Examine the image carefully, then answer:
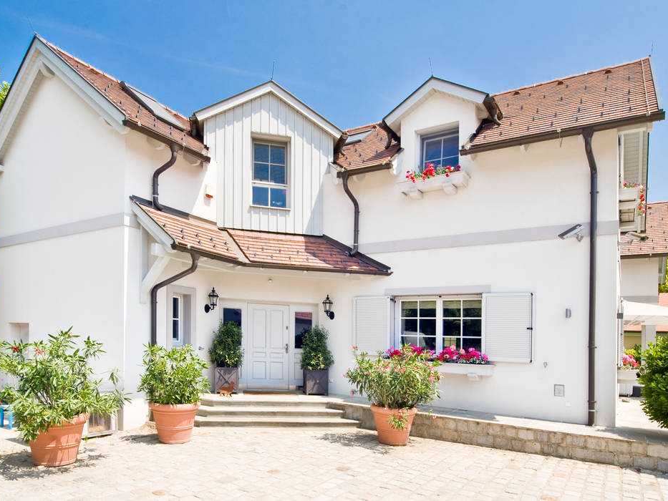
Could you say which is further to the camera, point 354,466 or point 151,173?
point 151,173

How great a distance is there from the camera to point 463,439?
8.33 m

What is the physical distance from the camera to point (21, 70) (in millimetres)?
10019

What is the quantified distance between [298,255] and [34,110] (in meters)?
6.43

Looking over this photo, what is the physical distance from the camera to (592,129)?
325 inches

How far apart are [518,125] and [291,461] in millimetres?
7409

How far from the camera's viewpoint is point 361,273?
34.5ft

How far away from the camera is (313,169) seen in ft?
38.0

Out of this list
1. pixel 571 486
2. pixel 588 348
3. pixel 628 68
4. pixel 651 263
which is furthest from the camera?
pixel 651 263

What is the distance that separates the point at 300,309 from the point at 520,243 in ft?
16.6

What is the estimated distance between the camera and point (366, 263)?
10.9 m

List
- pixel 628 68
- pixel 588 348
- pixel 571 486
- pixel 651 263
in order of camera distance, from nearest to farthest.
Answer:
pixel 571 486 < pixel 588 348 < pixel 628 68 < pixel 651 263

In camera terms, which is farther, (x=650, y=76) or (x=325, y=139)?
(x=325, y=139)

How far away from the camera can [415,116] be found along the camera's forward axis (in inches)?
422

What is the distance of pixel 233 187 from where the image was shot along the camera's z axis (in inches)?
429

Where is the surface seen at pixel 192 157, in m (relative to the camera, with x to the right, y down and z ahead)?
(-2.98, -1.96, 10.17)

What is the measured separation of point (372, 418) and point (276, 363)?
2.90m

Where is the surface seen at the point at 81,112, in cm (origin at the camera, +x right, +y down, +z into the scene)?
(-495, -272, 950)

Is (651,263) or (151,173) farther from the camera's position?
(651,263)

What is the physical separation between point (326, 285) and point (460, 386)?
12.1 feet

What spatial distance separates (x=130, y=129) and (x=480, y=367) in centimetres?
776

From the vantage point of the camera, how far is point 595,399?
27.1 ft

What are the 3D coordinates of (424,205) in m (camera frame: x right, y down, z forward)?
(1.96, -0.97, 10.44)
